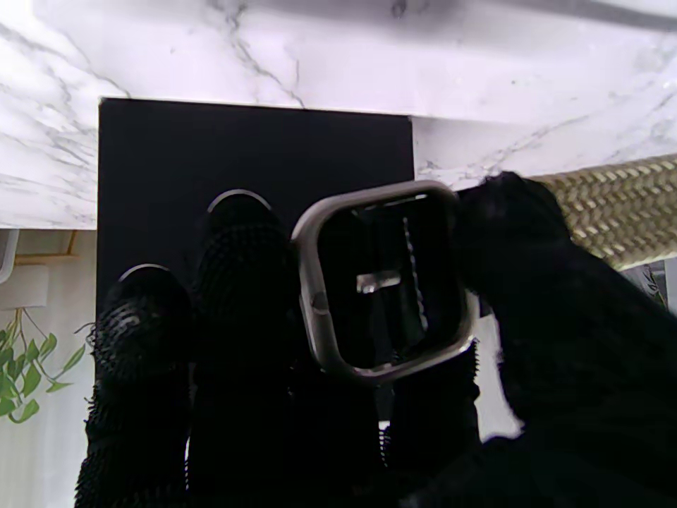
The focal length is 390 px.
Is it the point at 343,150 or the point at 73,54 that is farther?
the point at 343,150

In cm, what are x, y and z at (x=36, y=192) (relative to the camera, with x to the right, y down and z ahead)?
(-23.9, -4.8, 29.1)

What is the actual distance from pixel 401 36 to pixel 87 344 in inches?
22.93

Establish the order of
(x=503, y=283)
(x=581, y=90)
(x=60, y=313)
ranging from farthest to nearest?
(x=60, y=313), (x=581, y=90), (x=503, y=283)

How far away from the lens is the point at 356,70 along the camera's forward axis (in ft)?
0.497

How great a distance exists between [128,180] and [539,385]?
0.536 feet

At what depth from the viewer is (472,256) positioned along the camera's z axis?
0.083 metres

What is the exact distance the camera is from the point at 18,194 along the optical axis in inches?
11.54

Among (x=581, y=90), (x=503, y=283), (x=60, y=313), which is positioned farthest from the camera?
(x=60, y=313)

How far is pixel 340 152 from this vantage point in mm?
181

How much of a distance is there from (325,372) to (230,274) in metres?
0.033

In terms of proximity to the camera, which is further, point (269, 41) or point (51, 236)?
point (51, 236)

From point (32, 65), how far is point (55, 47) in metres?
0.019

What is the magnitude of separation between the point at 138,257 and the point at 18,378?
1.664ft

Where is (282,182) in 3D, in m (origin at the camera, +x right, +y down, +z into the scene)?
(-0.026, -0.032, 0.173)

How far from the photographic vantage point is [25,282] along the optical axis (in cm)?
52.6

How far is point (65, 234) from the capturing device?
0.559m

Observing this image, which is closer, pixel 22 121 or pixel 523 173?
pixel 22 121

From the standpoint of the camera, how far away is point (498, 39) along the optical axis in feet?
0.453

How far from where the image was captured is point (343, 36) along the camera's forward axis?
0.434 ft

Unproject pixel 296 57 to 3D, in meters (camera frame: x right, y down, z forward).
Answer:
(-0.016, -0.073, 0.142)

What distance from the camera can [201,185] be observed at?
16.5cm

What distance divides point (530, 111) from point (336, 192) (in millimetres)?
106
